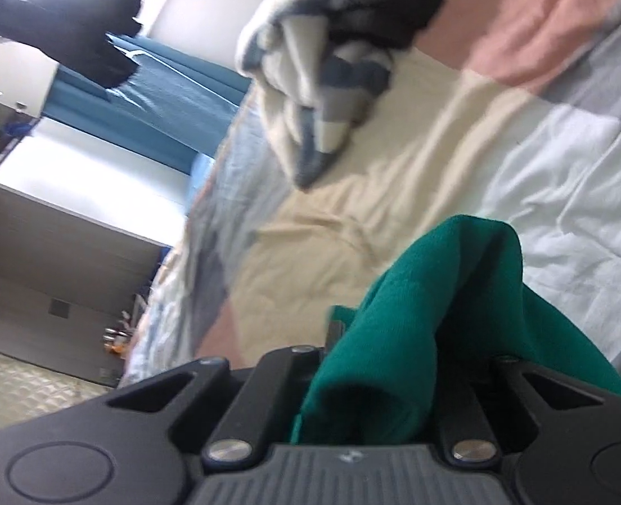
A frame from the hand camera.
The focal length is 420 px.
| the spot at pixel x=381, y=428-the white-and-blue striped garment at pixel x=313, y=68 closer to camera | the spot at pixel x=381, y=428 |
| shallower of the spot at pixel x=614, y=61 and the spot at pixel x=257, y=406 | the spot at pixel x=257, y=406 |
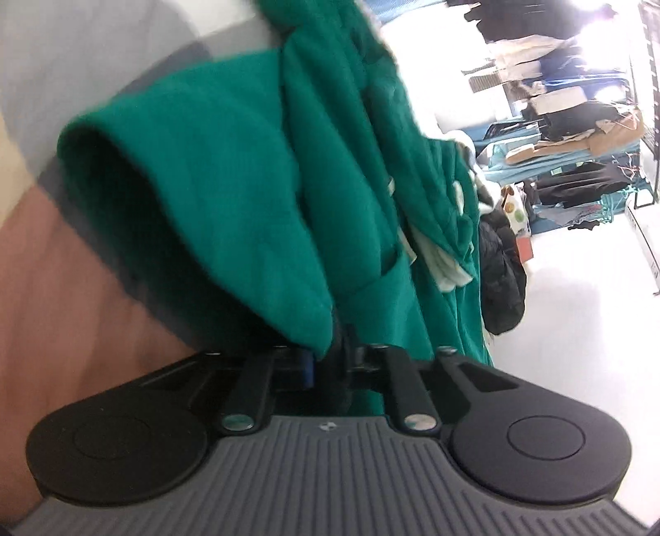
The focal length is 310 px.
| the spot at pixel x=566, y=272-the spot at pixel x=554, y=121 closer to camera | the spot at pixel x=554, y=121 |
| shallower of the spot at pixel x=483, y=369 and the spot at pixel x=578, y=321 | the spot at pixel x=483, y=369 |
